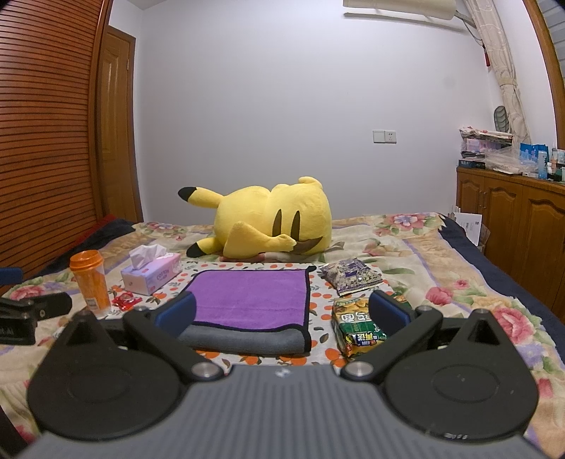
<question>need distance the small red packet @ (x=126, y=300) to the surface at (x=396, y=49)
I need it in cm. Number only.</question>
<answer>220.1</answer>
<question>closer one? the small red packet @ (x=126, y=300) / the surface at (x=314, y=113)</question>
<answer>small red packet @ (x=126, y=300)</answer>
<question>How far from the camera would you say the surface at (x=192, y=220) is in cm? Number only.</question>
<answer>207.5</answer>
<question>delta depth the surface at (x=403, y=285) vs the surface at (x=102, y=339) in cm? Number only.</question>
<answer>52.1</answer>
